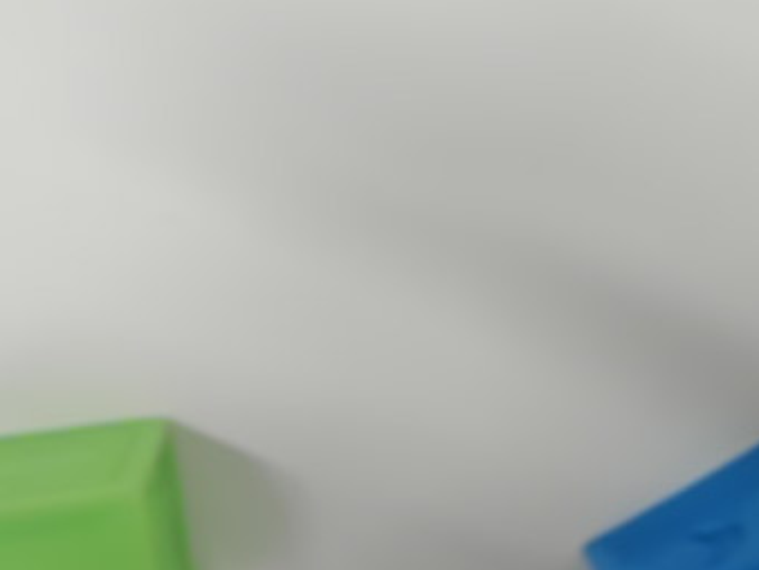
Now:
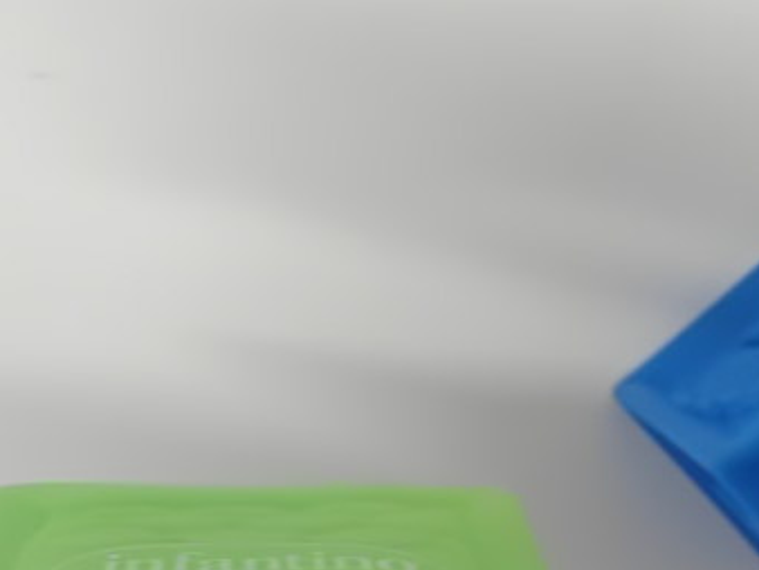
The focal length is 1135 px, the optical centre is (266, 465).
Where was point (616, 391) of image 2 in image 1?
[582, 550]
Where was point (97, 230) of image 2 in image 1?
[185, 342]
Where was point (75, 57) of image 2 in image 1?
[197, 203]
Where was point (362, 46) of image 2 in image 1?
[432, 239]
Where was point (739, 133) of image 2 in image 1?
[718, 364]
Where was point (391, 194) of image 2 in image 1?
[432, 359]
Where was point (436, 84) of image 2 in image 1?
[485, 280]
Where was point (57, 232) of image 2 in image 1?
[152, 338]
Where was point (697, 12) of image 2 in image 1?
[702, 264]
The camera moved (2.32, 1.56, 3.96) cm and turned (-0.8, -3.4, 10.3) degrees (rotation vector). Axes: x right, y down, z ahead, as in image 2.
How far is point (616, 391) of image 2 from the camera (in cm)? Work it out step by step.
Same point in image 1: (582, 550)
Lens distortion: small
With the camera's turn undone = (582, 550) rotated by (0.8, 3.4, -10.3) degrees = (664, 471)
Parallax in y = 471 - 391 = 80 px
Pixels from centre = 471 - 465 = 6 px
Depth = (focal length · move down - pixels from centre · move ahead) / parallax = (1135 · 1.56 - 6 · 3.96) / 80 = (1770.6 - 23.76) / 80 = 1746.84 / 80 = 21.8 cm
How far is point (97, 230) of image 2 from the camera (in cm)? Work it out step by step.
Same point in image 1: (185, 342)
Lens distortion: small
With the camera's turn undone = (185, 342) rotated by (0.8, 3.4, -10.3) degrees = (230, 337)
Parallax in x = 230 - 97 = 133 px
Pixels from centre = 230 - 266 = -36 px
Depth = (focal length · move right - pixels from centre · move ahead) / parallax = (1135 · 2.32 - (-36) · 3.96) / 133 = (2633.2 - (-142.56)) / 133 = 2775.76 / 133 = 20.9 cm
